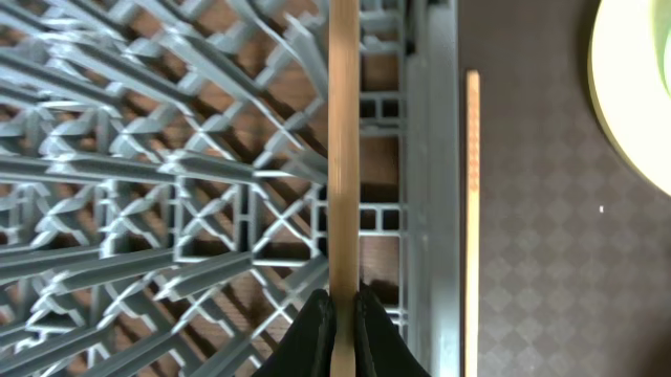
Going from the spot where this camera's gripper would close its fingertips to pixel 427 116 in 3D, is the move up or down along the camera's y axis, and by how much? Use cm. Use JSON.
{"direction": "up", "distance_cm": 6.0}

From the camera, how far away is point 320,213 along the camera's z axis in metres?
0.21

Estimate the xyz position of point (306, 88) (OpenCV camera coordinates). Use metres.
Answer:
(-0.020, -0.065, 0.220)

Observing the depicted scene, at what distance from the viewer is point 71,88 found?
0.668 feet

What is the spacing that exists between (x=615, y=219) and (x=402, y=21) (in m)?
0.17

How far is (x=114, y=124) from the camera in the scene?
0.764 feet

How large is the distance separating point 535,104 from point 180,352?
10.68 inches

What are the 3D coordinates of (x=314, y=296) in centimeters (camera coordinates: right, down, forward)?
(-0.6, 2.8, 8.7)

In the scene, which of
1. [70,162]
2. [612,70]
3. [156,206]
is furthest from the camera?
[156,206]

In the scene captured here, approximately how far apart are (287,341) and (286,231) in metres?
0.15

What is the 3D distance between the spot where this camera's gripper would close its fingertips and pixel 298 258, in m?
0.12

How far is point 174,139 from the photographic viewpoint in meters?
0.24

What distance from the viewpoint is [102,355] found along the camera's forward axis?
0.23 m

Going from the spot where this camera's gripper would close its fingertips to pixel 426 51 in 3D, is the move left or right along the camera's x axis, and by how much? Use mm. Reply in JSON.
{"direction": "right", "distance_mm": 33}

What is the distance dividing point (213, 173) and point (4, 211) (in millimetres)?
196

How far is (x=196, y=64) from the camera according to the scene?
0.16m

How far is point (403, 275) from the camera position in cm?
20.0

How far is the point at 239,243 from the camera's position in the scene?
213 millimetres

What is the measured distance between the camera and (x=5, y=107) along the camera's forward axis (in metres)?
0.25

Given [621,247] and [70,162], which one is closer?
[70,162]

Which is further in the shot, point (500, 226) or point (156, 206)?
point (156, 206)

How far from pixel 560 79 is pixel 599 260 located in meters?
0.11

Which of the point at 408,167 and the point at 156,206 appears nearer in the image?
the point at 408,167

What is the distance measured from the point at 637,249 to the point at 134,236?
315 mm

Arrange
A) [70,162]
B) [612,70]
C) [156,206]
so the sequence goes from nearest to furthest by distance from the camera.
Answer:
1. [70,162]
2. [612,70]
3. [156,206]

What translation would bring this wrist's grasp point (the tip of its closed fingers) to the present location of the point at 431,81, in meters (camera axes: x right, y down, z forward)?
(0.034, -0.072, 0.025)

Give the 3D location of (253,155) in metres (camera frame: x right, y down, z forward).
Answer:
(-0.056, -0.022, 0.225)
